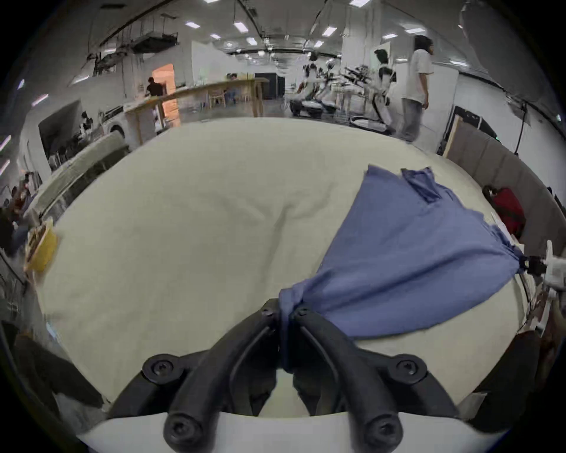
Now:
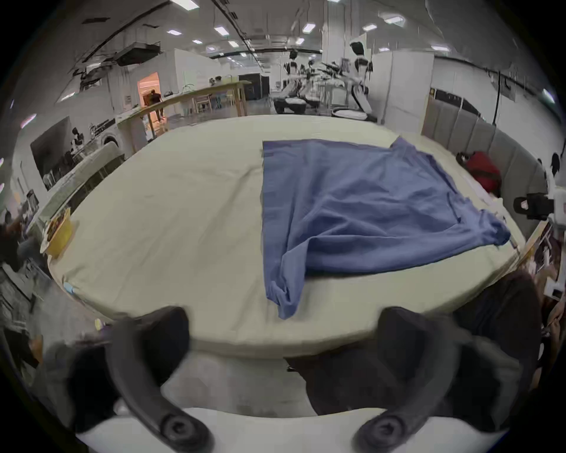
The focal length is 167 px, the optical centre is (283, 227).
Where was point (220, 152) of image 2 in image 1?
[234, 164]
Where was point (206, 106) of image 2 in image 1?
[219, 102]
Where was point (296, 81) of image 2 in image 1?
[314, 84]
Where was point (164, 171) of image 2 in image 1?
[161, 184]
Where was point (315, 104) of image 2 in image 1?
[332, 109]
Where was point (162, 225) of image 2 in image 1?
[151, 284]
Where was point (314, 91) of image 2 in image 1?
[330, 96]
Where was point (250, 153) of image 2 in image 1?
[273, 172]
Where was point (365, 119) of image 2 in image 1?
[385, 131]
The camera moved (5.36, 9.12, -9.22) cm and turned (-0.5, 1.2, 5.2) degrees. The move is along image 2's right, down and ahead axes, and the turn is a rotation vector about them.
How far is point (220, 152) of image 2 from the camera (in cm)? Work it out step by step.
In image 1: (234, 164)
Lens distortion: too large to triangulate
Depth by eye: about 46.6 cm
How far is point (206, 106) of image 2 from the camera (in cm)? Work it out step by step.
In image 1: (219, 102)
Lens distortion: too large to triangulate
Depth by eye: about 480.5 cm
